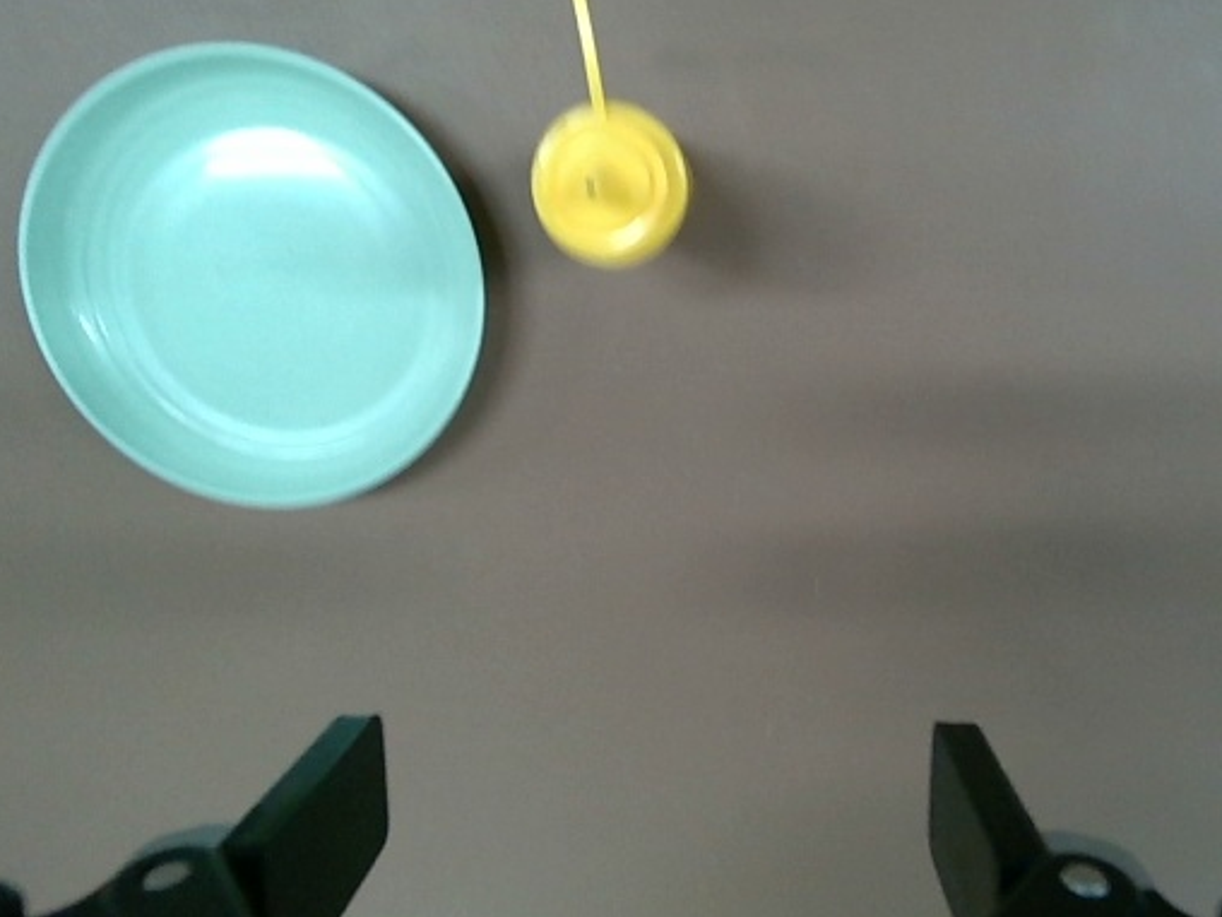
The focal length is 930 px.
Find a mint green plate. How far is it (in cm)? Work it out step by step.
Pixel: (253, 292)
Edge pixels: (78, 102), (425, 449)
Apparent span = sqrt((425 - 78)^2 + (449 - 102)^2) = 491 px
Real span ≈ 20.1 cm
Distance from the camera = focal length * real span / apparent span = 930 * 20.1 / 491 = 38.1 cm
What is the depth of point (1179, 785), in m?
0.498
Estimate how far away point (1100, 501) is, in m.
0.460
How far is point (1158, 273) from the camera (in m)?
0.435
